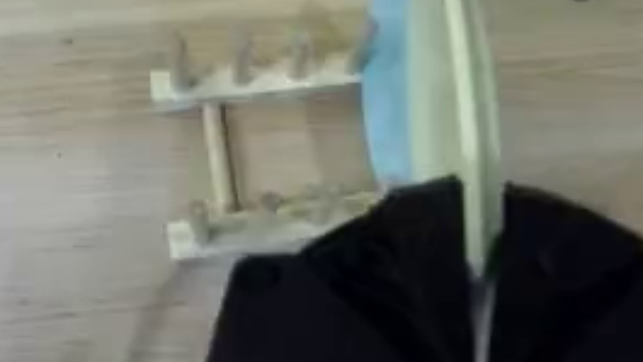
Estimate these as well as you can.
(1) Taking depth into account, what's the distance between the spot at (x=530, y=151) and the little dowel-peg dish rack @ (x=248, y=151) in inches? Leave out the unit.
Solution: 5
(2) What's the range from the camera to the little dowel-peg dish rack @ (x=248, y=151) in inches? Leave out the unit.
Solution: 16
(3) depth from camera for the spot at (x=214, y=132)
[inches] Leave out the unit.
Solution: 16
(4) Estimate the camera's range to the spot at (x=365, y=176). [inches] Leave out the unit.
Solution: 16
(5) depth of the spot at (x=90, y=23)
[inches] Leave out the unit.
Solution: 17
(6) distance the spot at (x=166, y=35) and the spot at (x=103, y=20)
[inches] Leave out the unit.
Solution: 1
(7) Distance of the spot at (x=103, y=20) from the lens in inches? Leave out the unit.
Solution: 17
